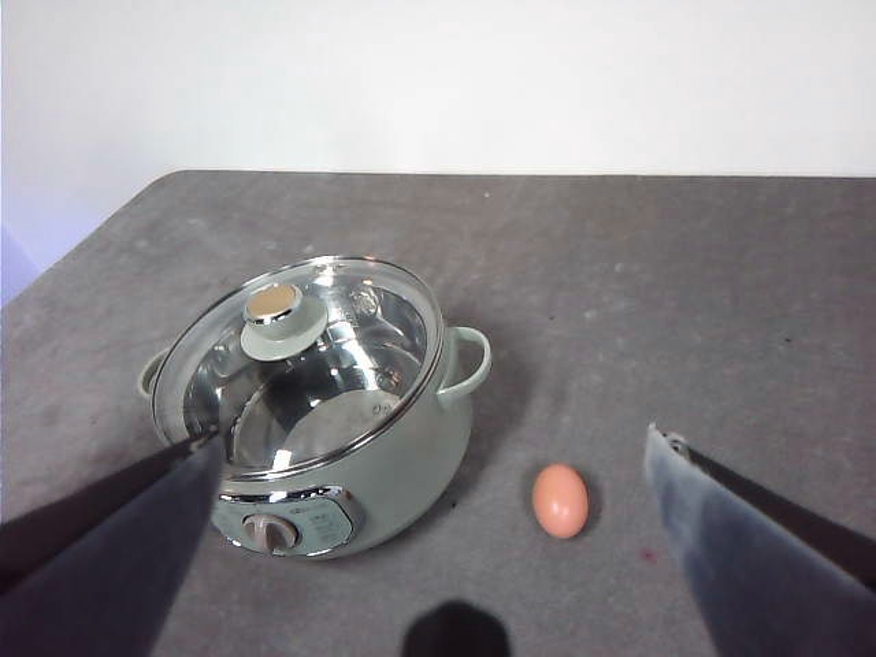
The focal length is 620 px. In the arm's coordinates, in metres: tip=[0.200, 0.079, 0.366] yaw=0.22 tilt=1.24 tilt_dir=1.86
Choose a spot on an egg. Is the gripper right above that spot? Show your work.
Egg: pixel (559, 500)
Where the gripper would land: below the picture
Error right in the picture: about 0.033 m
Error up in the picture: about 0.185 m
Picture right, in the arm's axes = (cos(yaw), sin(yaw)) = (cos(0.22), sin(0.22)) = (0.976, 0.218)
Picture up, in the arm's axes = (-sin(yaw), cos(yaw)) = (-0.218, 0.976)
Move = error right * picture right + error up * picture up = 0.033 * (0.976, 0.218) + 0.185 * (-0.218, 0.976) = (-0.008, 0.188) m
New position = tip + move = (0.200, 0.079) + (-0.008, 0.188) = (0.192, 0.267) m
Length of the move = sqrt((-0.008)^2 + 0.188^2) = 0.188 m
Lined up (within 0.02 m)? 0.188 >= 0.02, so no
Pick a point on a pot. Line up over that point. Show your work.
Pot: pixel (398, 471)
Where the gripper would land: below the picture
Error right in the picture: about -0.080 m
Error up in the picture: about 0.187 m
Picture right, in the arm's axes = (cos(yaw), sin(yaw)) = (cos(0.22), sin(0.22)) = (0.976, 0.218)
Picture up, in the arm's axes = (-sin(yaw), cos(yaw)) = (-0.218, 0.976)
Move = error right * picture right + error up * picture up = -0.080 * (0.976, 0.218) + 0.187 * (-0.218, 0.976) = (-0.119, 0.165) m
New position = tip + move = (0.200, 0.079) + (-0.119, 0.165) = (0.081, 0.244) m
Length of the move = sqrt((-0.119)^2 + 0.165^2) = 0.203 m
Lined up before the move (within 0.02 m)? 0.203 >= 0.02, so no
